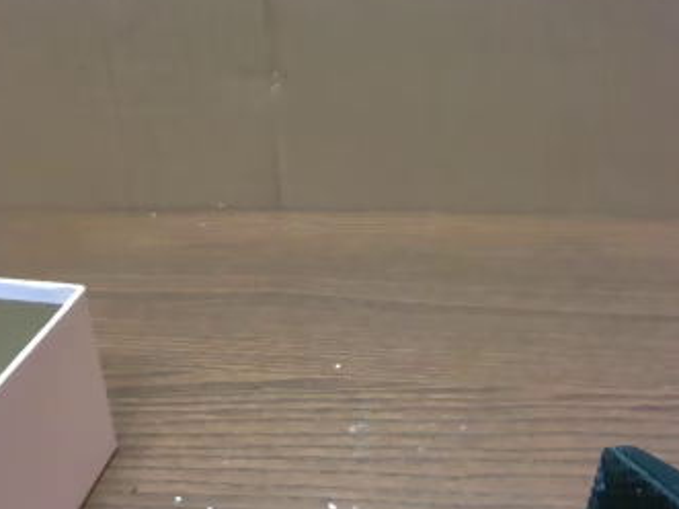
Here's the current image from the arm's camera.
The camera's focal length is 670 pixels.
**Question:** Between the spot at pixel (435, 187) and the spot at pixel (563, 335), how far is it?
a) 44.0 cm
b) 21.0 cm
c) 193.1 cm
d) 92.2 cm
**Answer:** b) 21.0 cm

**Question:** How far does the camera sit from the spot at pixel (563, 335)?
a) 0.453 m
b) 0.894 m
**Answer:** a) 0.453 m

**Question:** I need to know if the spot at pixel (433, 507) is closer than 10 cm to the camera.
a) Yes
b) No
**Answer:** b) No

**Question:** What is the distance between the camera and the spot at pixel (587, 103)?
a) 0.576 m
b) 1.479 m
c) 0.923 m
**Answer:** a) 0.576 m

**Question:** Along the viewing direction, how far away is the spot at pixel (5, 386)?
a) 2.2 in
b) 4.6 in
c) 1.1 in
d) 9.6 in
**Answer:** d) 9.6 in

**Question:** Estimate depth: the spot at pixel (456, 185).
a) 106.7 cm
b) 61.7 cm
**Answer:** b) 61.7 cm

